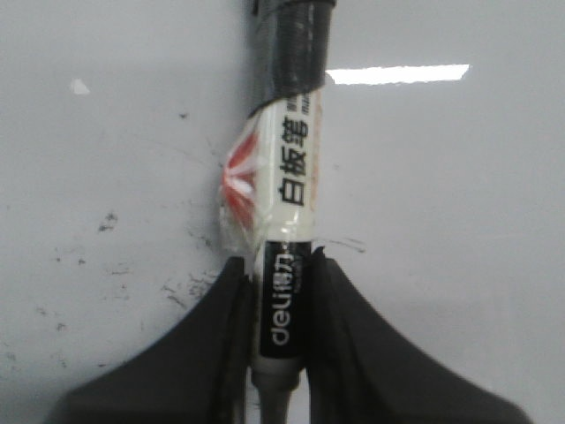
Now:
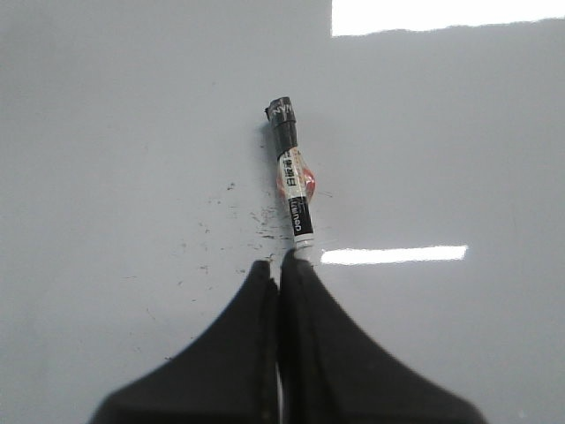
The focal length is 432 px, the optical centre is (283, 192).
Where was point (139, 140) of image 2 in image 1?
out of view
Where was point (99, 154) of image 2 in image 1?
out of view
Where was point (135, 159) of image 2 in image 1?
out of view
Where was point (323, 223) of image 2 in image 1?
hidden
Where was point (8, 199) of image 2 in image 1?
out of view
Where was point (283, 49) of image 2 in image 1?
out of view
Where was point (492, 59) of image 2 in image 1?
out of view
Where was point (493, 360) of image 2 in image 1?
out of view
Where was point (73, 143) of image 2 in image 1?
out of view
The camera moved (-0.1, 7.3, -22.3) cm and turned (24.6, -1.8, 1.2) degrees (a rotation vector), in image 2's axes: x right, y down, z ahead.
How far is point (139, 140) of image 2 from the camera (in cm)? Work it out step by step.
Same point in image 1: out of view, so can't triangulate
Estimated depth ~ 36.0 cm
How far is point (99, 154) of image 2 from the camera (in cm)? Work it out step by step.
Same point in image 1: out of view, so can't triangulate
Estimated depth ~ 35.8 cm
